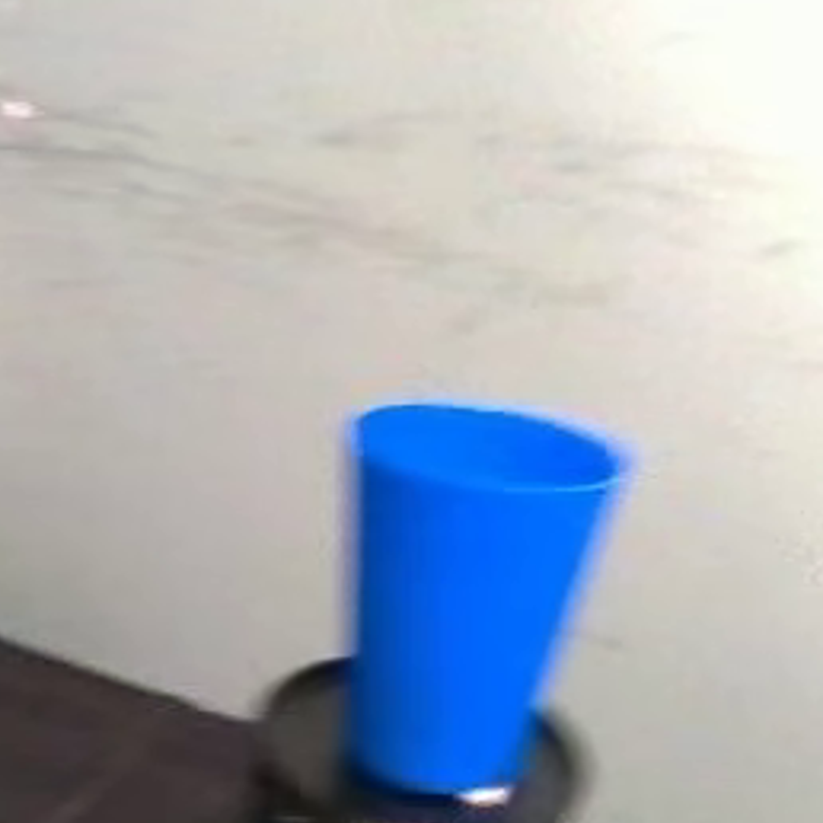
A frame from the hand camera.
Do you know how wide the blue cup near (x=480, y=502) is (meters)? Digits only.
0.048
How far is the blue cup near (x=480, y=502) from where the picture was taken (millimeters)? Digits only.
262
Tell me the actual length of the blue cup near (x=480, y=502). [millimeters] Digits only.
94
